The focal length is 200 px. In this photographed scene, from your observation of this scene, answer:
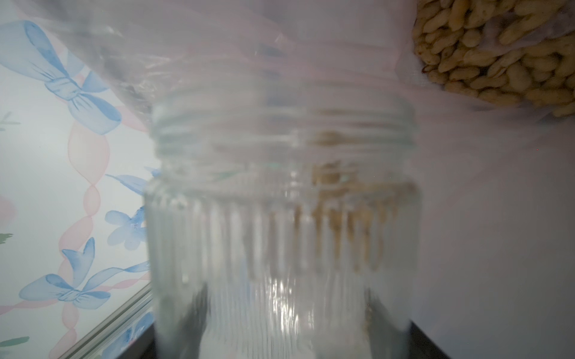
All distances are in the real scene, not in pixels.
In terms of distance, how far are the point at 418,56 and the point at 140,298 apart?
28.44 inches

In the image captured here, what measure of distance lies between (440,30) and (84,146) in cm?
50.0

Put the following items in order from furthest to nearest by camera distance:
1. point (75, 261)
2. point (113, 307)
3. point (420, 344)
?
point (113, 307), point (75, 261), point (420, 344)

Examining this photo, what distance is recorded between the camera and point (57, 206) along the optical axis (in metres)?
0.346

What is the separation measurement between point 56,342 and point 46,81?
20.36 inches

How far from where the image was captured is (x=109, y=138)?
0.345m

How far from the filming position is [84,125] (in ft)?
1.047

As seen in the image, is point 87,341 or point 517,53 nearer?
point 517,53

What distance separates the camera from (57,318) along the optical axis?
1.384 ft

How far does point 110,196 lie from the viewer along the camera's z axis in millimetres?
388

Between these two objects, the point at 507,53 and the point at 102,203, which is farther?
the point at 102,203

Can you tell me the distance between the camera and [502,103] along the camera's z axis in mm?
192

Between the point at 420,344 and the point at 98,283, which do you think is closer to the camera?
the point at 420,344

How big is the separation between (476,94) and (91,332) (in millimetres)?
822

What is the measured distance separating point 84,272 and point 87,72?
37.2 centimetres

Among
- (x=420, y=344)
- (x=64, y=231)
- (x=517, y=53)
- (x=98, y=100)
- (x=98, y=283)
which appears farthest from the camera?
(x=98, y=283)

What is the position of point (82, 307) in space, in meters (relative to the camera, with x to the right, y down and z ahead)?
(-0.445, 0.259, 0.444)

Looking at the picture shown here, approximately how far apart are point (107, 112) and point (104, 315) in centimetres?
45.8

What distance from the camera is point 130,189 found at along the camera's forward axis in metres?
0.403

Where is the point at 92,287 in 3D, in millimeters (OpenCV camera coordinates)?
(-418, 215, 440)

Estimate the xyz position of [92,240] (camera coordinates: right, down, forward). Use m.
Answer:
(-0.382, 0.107, 0.401)

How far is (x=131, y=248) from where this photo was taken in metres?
0.458

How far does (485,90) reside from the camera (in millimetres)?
197
